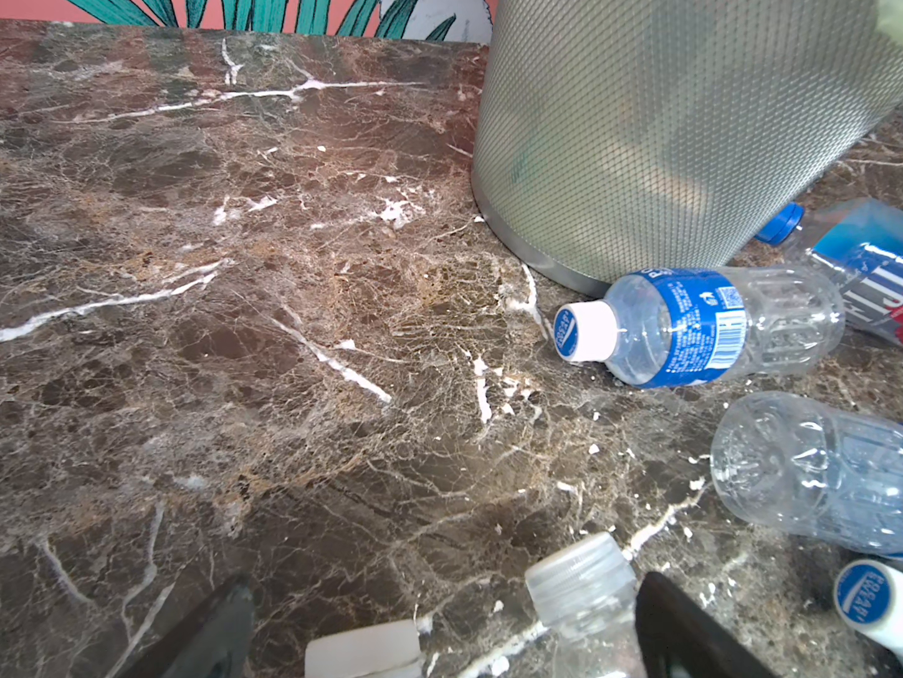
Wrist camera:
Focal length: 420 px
If I crop the image to keep only what lies left of the gripper, will the white-capped blue-labelled bottle at (679, 327) still be in the crop?

No.

After a quarter turn clockwise, is the white-capped blue-labelled bottle at (679, 327) below or above the Pocari bottle at (879, 486)?

Above.

If the Pocari bottle at (879, 486) were reflected across the gripper in the camera view, which side of the gripper would it end up on, left or right?

Left.

